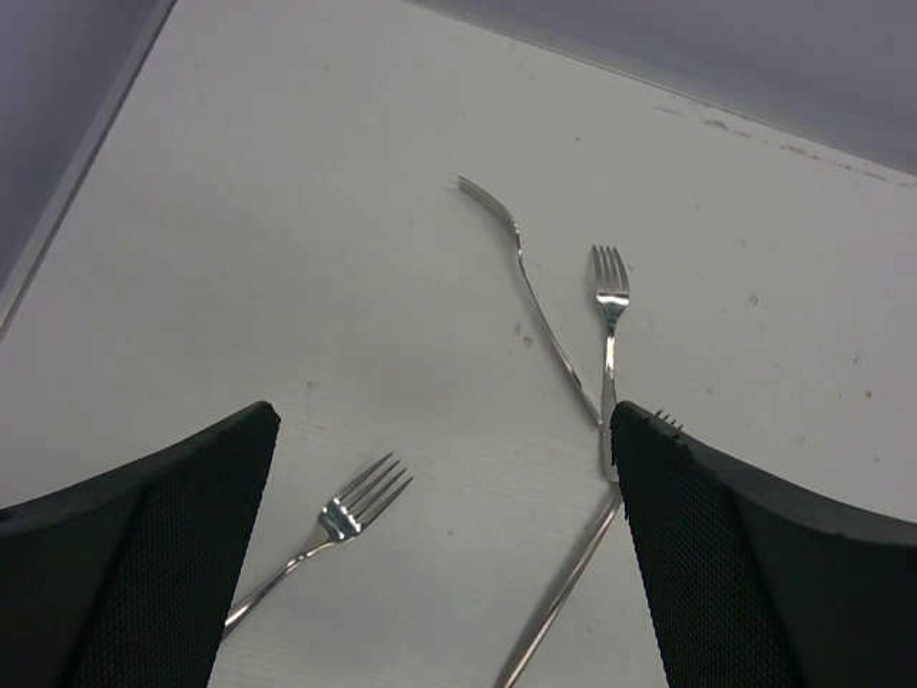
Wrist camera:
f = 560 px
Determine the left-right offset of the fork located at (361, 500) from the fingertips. 2.1 inches to the left.
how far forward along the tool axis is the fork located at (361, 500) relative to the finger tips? 2.9 inches.
